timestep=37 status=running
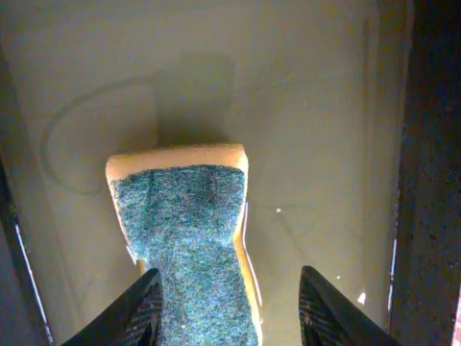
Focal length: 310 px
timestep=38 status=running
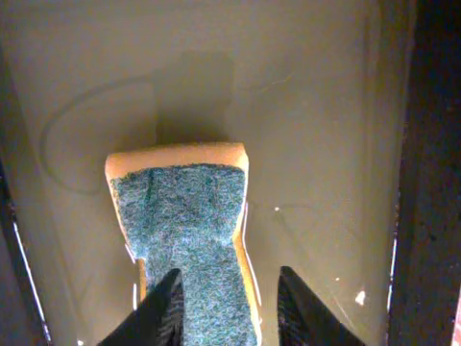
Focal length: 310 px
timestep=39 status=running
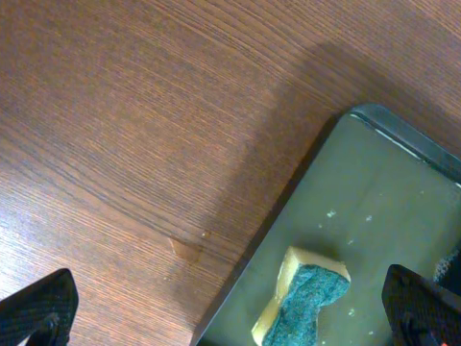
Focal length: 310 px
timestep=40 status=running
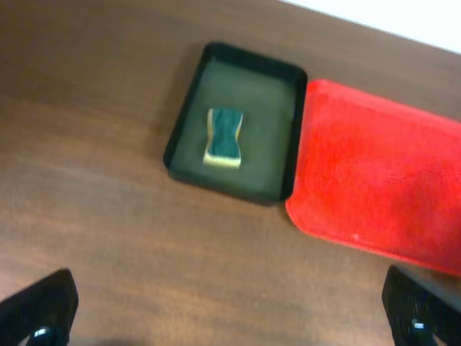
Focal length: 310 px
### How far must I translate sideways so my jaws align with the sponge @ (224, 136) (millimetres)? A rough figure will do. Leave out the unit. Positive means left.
13

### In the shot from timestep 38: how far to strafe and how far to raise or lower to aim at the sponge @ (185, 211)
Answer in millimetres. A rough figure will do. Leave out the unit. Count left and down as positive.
(16, -10)

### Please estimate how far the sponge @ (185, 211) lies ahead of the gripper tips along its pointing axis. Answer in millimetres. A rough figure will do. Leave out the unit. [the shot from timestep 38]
25

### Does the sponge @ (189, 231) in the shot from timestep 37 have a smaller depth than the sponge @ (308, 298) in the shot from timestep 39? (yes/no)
yes

